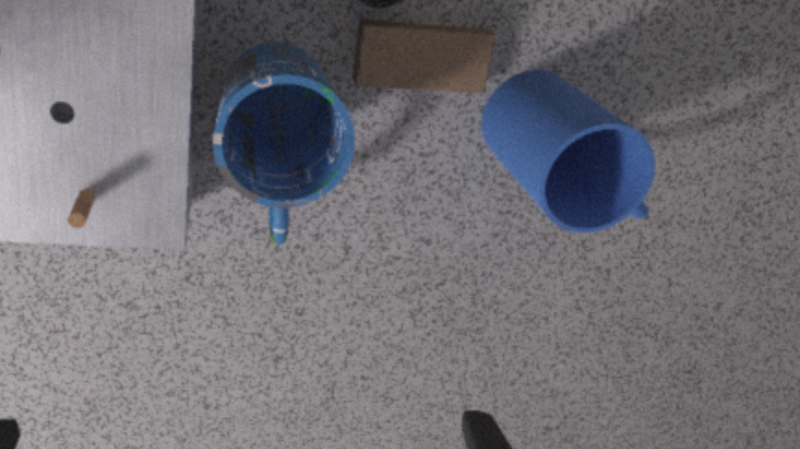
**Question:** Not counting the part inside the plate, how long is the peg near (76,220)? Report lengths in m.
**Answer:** 0.030

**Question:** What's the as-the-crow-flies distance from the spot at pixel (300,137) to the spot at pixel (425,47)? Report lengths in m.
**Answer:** 0.097

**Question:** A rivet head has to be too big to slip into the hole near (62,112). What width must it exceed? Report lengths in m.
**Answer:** 0.013

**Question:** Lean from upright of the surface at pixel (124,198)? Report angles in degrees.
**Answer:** 90

